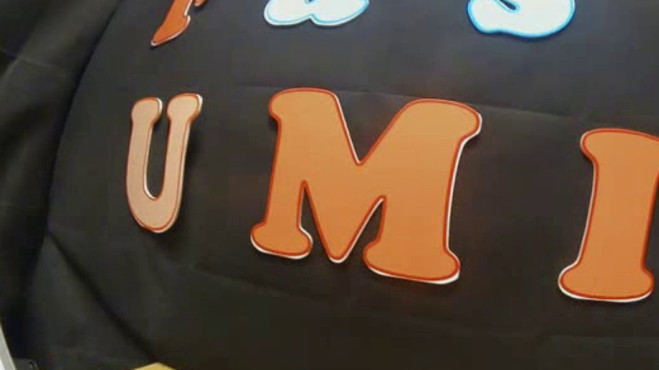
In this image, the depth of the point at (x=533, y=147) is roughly 52.3 centimeters.
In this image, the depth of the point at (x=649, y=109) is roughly 45.8 centimeters.
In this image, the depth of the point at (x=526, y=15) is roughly 56.1 centimeters.
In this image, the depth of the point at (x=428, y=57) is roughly 61.1 centimeters.
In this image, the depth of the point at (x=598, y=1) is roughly 51.1 centimeters.
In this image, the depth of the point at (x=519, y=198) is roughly 52.3 centimeters.
